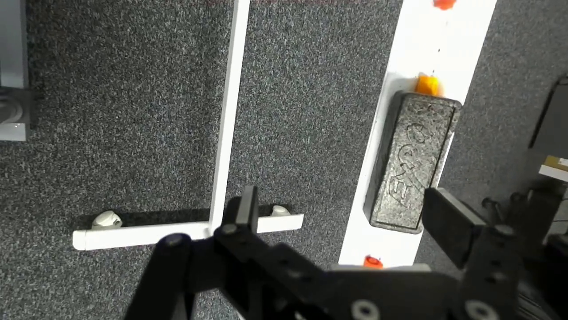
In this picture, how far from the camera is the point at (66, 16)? Roughly 75.7 cm.
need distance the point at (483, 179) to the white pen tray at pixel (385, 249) My estimate is 191.5 cm.
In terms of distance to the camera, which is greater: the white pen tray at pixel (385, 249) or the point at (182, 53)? The point at (182, 53) is the farther one.
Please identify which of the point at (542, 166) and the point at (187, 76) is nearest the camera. It's the point at (187, 76).
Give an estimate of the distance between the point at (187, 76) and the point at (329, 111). Best guess: 56.0 cm.
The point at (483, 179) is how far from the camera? 187.0 cm, roughly.
